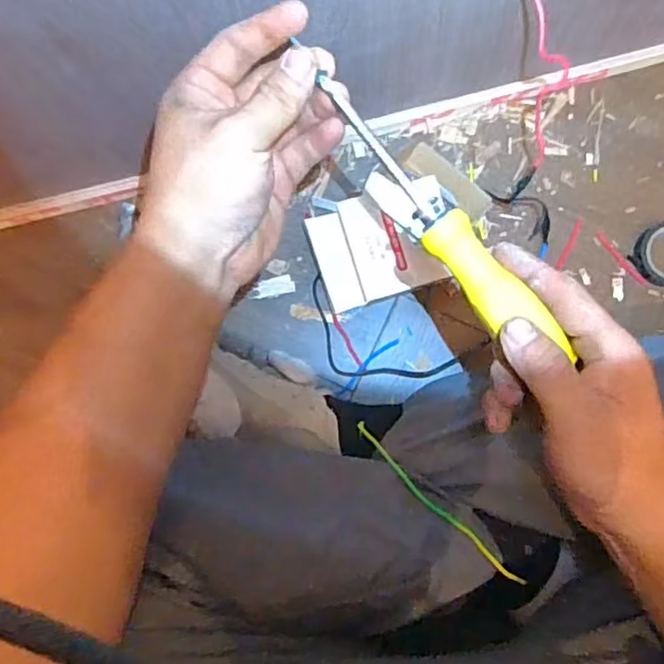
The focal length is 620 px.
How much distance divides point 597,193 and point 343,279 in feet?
0.91

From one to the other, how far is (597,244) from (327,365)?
29.6 cm

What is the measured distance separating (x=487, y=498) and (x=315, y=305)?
245 millimetres

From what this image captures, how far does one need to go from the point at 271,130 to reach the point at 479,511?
31.9 cm

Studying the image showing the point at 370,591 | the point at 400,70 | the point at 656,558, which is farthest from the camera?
the point at 400,70

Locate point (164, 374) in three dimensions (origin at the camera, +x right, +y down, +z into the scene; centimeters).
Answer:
(-8.1, 2.1, 31.9)

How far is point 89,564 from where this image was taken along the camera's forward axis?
309 millimetres

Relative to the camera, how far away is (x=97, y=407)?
0.984 ft

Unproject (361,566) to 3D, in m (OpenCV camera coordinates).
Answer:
(0.023, 0.166, 0.438)

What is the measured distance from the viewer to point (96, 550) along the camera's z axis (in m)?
0.31

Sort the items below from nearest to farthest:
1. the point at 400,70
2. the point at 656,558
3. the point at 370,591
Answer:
the point at 656,558 → the point at 370,591 → the point at 400,70

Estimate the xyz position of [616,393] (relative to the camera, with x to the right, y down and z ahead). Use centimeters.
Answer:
(14.2, 3.1, 29.4)

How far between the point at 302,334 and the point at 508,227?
230 mm

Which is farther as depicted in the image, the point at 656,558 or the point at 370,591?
the point at 370,591

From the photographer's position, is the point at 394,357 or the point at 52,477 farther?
the point at 394,357

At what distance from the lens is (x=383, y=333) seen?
599mm

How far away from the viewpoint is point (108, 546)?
0.32 meters

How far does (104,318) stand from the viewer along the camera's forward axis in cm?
30.7

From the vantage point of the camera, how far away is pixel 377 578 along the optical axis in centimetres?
44.0

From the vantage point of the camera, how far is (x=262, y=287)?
0.61 metres

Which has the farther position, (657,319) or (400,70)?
(657,319)

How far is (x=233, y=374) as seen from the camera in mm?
527

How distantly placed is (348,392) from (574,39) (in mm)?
388
